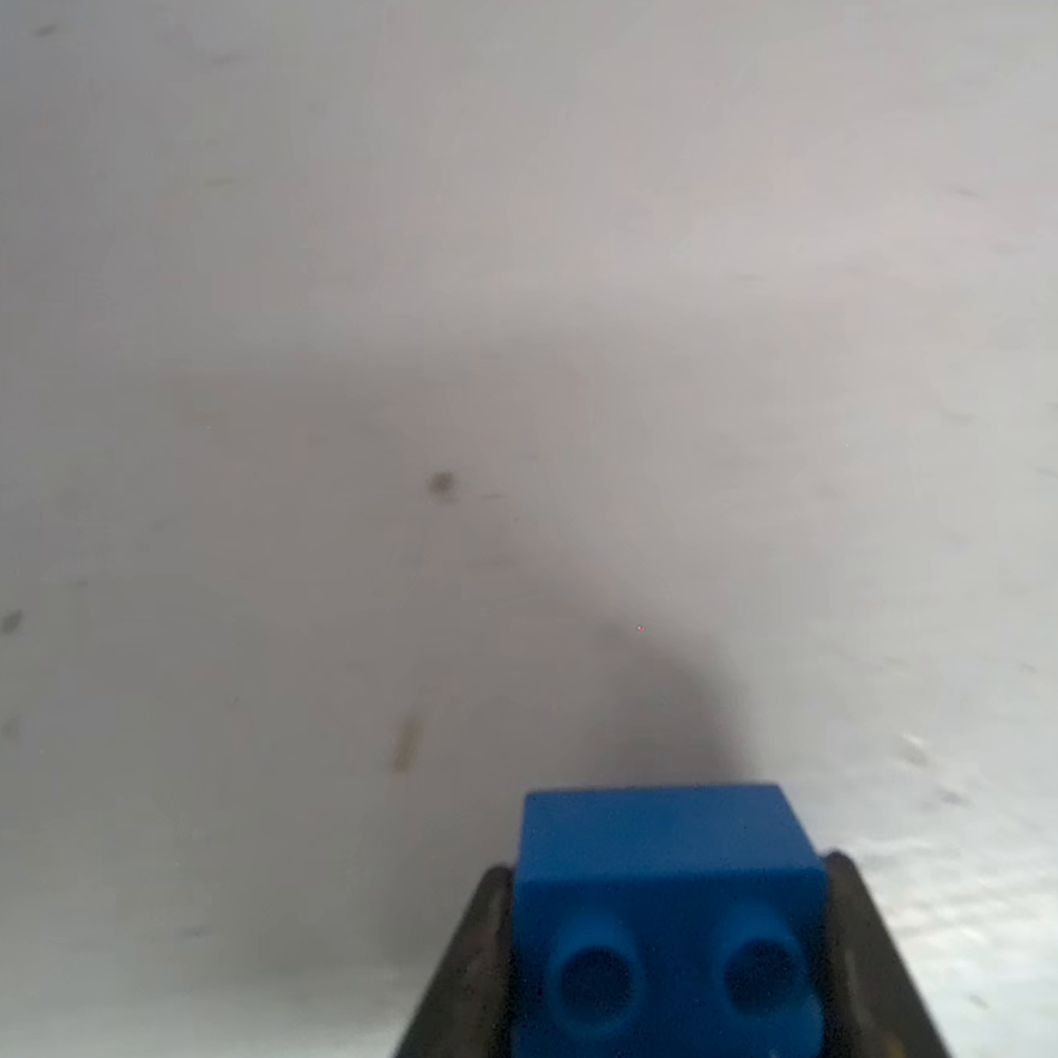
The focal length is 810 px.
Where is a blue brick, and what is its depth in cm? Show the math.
Pixel: (672, 887)
Opposite edges: (515, 979), (820, 979)
Apparent span = 820 - 515 = 305 px
Physical span ≈ 2.9 cm
Distance from the camera = focal length × physical span / apparent span = 810 × 2.9 / 305 = 7.7 cm
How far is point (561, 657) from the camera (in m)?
0.11
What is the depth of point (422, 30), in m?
0.11
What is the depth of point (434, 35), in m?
0.11
